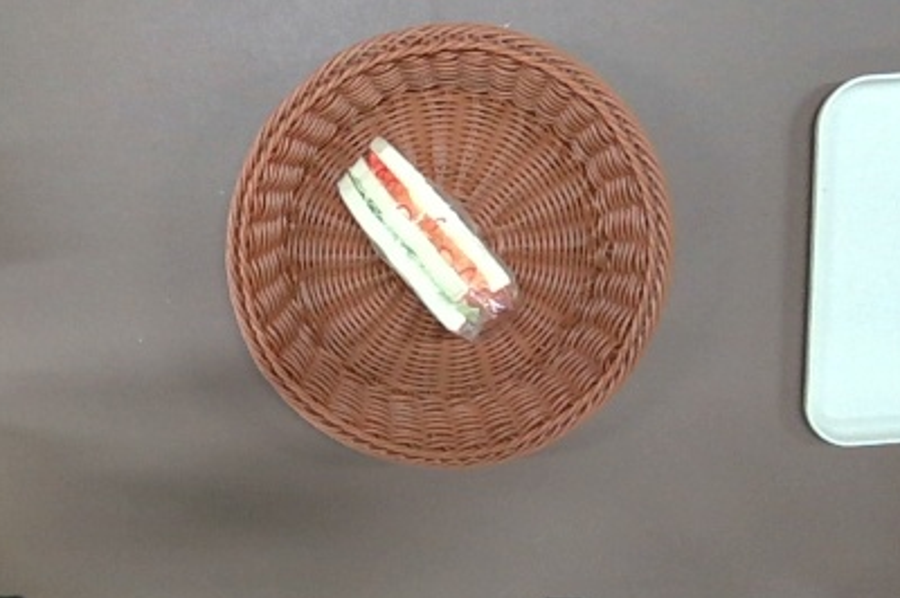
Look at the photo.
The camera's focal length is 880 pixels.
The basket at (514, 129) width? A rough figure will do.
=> It measures about 287 mm.
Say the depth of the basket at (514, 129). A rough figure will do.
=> It's roughly 594 mm from the lens.
